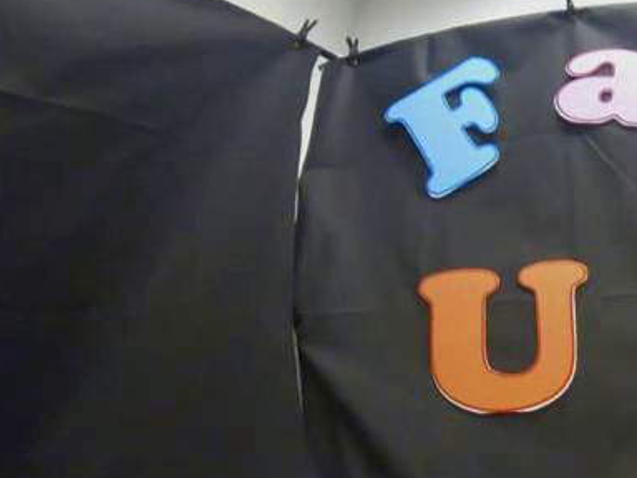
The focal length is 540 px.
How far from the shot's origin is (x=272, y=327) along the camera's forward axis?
1.00 meters

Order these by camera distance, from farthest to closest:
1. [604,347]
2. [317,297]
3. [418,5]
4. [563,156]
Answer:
[418,5]
[317,297]
[563,156]
[604,347]

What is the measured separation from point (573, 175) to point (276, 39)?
2.622 ft

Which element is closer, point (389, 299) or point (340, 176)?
point (389, 299)

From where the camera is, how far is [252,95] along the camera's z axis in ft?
3.74

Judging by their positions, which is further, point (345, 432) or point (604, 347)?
point (345, 432)

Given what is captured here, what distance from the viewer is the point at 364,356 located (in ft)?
3.15

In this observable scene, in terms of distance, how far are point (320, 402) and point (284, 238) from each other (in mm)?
367

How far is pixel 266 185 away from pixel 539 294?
23.63 inches

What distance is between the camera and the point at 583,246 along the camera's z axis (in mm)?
820

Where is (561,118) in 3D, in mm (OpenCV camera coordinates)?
(435, -280, 935)

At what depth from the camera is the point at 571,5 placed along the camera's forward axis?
105.0 centimetres

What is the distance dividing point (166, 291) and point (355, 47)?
820 millimetres

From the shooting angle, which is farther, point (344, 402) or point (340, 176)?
point (340, 176)

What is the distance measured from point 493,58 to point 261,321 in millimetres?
761

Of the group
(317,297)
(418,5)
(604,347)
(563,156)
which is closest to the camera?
(604,347)

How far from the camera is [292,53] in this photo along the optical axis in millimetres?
1238

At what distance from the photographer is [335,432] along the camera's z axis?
95.1 cm

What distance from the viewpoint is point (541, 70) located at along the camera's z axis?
3.292ft

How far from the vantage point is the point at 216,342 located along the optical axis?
0.92 m

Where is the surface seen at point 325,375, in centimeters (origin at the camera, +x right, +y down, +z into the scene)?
(0.8, 28.4, 98.1)

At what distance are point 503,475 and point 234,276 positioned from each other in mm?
627

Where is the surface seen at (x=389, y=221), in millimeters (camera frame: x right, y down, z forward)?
(137, -36, 1039)
